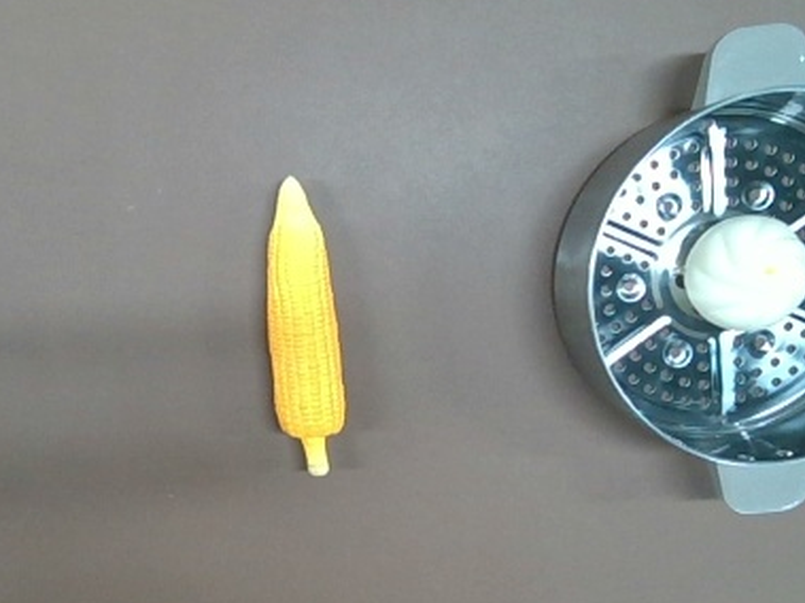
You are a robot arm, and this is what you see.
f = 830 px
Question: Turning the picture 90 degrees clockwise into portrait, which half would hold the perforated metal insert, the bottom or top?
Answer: bottom

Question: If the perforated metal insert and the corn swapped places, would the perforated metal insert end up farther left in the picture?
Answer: yes

